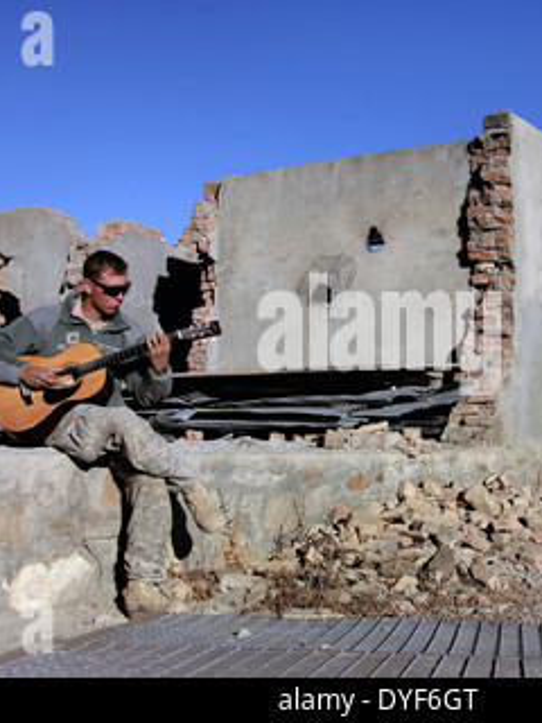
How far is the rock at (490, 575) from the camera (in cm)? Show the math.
Edge pixels: (472, 561), (501, 590)
Real size ~ 21.6 cm
Size in the image = sqrt((501 - 472)**2 + (590 - 561)**2) = 41 px
Focal length ~ 870 px
Depth = focal length * real size / size in the image = 870 * 21.6 / 41 = 458.3 cm
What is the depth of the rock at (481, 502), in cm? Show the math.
Edge pixels: (468, 487), (496, 517)
Real size ~ 29.1 cm
Size in the image = sqrt((496 - 468)**2 + (517 - 487)**2) = 41 px
Depth = focal length * real size / size in the image = 870 * 29.1 / 41 = 617.5 cm
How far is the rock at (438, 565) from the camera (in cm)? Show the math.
Edge pixels: (441, 546), (441, 584)
Real size ~ 20.5 cm
Size in the image = 584 - 546 = 38 px
Depth = focal length * real size / size in the image = 870 * 20.5 / 38 = 469.3 cm
